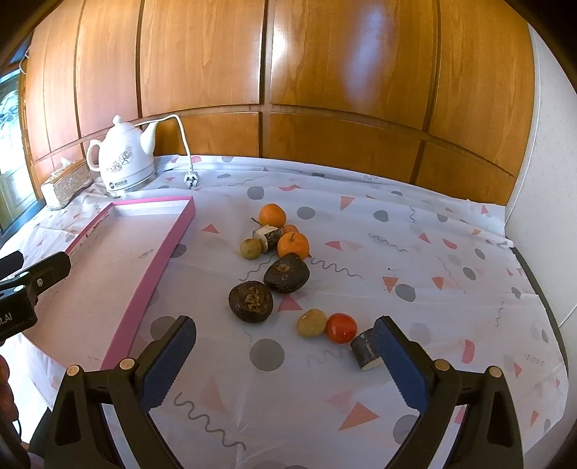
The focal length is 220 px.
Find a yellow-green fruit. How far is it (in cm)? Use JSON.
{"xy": [311, 324], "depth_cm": 18.8}
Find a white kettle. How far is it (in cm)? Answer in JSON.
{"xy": [125, 166], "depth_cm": 38.4}
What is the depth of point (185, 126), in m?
0.472
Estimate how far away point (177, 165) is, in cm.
49.7
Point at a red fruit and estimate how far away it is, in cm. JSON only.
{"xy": [341, 326], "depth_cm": 18.5}
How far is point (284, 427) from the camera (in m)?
0.128
